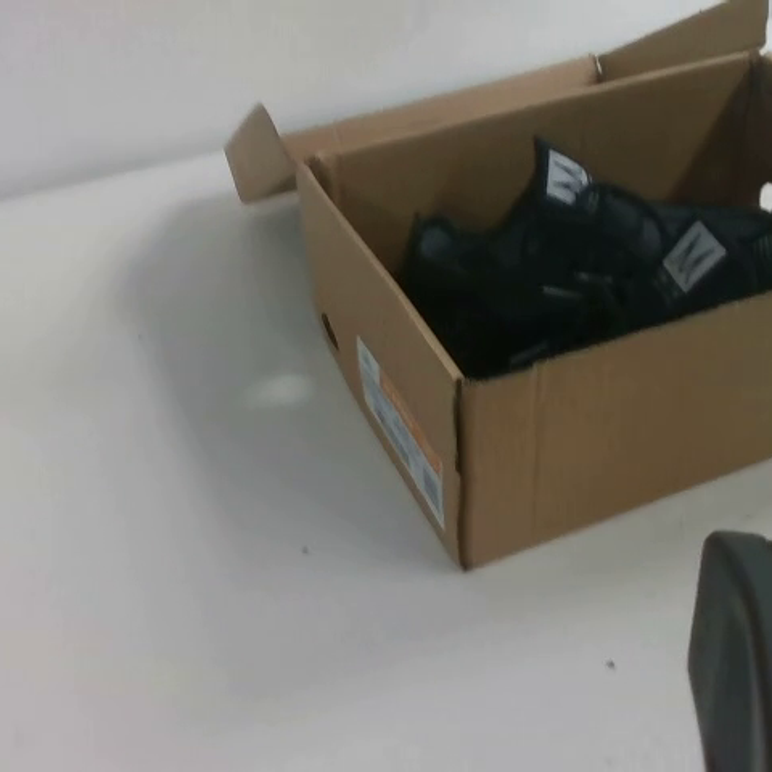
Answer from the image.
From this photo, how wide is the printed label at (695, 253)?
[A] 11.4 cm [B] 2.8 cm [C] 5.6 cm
[B]
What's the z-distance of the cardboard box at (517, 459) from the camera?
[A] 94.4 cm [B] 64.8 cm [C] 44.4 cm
[C]
